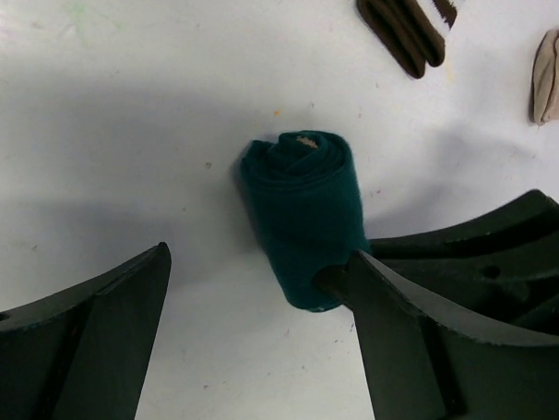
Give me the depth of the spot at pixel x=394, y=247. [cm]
18.8 cm.
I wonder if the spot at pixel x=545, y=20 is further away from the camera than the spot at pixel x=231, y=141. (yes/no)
Yes.
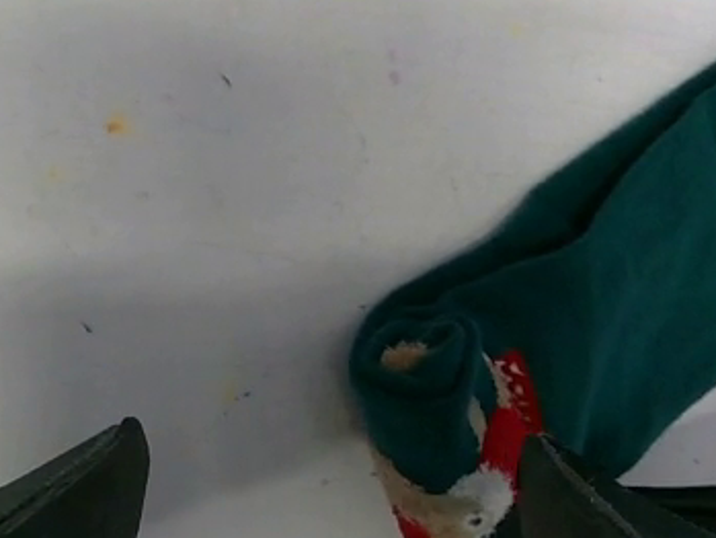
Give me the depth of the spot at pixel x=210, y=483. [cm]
17.2 cm.
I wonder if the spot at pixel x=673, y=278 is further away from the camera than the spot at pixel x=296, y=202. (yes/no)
Yes.
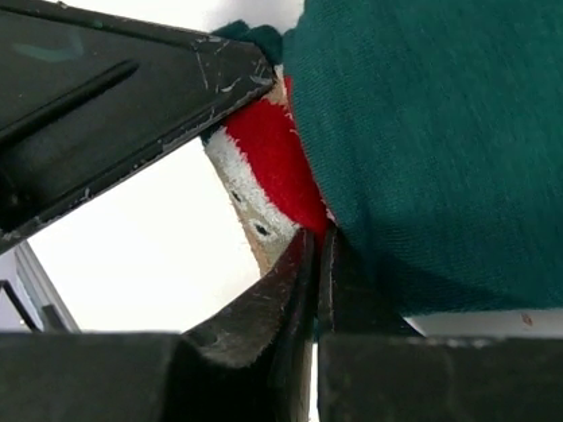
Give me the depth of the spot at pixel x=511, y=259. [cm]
10.0 cm.
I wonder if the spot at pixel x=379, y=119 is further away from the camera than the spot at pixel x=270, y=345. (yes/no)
Yes.
